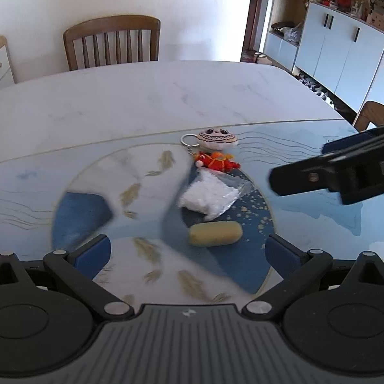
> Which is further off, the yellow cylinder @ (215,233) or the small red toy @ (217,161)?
The small red toy
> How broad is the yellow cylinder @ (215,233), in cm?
2.4 cm
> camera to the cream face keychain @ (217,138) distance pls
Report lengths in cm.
30.3 cm
